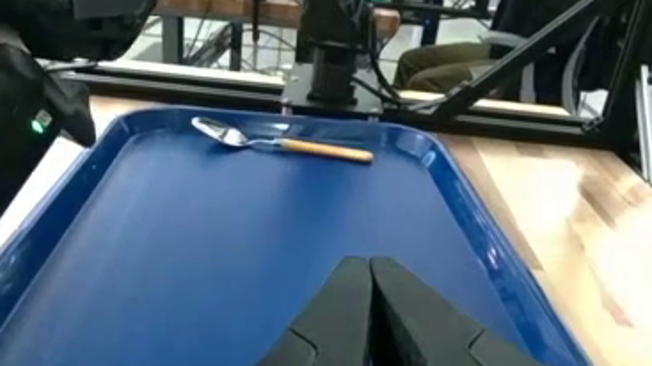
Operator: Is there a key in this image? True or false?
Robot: false
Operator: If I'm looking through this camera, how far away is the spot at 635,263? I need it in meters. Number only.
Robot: 0.471
